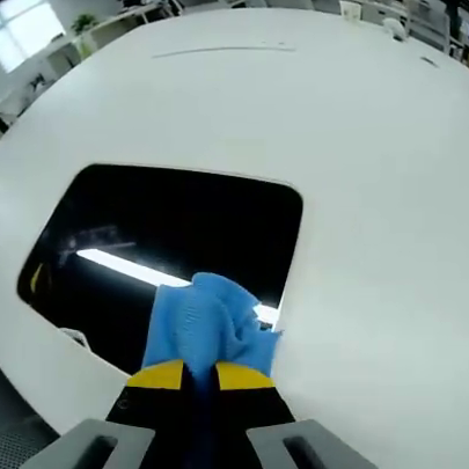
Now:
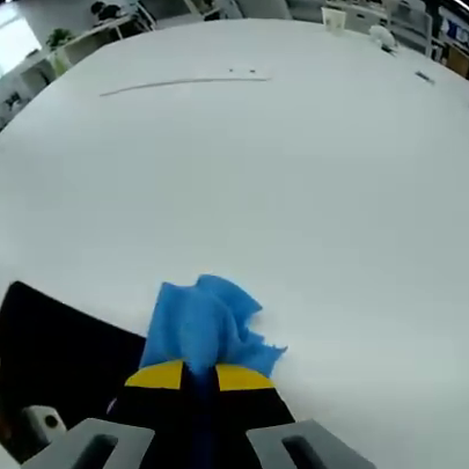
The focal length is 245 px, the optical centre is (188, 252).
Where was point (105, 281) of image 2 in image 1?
[179, 152]
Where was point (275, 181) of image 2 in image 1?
[302, 102]
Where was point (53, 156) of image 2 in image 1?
[116, 95]
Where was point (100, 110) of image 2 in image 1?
[154, 66]
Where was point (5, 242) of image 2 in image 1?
[70, 150]
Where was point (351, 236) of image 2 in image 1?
[358, 132]
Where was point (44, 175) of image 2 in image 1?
[109, 106]
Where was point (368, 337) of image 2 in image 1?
[381, 186]
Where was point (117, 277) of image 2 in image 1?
[190, 148]
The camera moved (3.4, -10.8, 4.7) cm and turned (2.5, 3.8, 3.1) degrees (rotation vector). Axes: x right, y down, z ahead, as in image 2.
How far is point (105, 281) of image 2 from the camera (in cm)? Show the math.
Match in image 1: (179, 152)
Lens distortion: too large to triangulate
Estimated depth ≈ 17.6 cm
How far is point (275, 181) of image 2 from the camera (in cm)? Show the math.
Match in image 1: (302, 102)
Lens distortion: too large to triangulate
Estimated depth ≈ 18.1 cm
